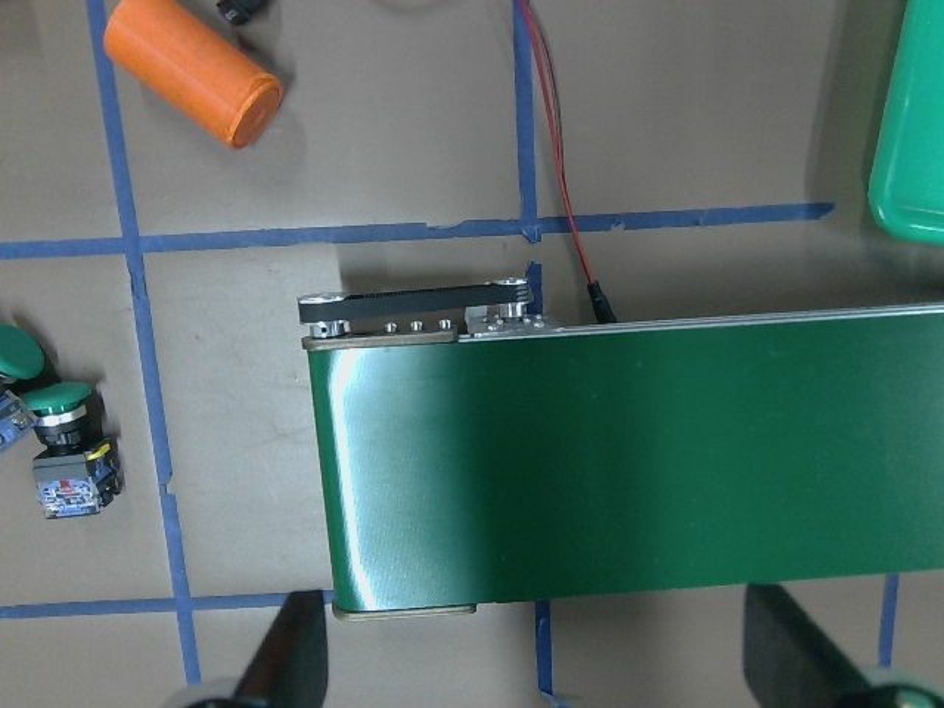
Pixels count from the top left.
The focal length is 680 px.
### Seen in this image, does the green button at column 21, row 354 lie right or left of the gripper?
left

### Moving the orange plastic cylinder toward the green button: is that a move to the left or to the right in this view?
left

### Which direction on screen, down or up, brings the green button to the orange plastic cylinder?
up

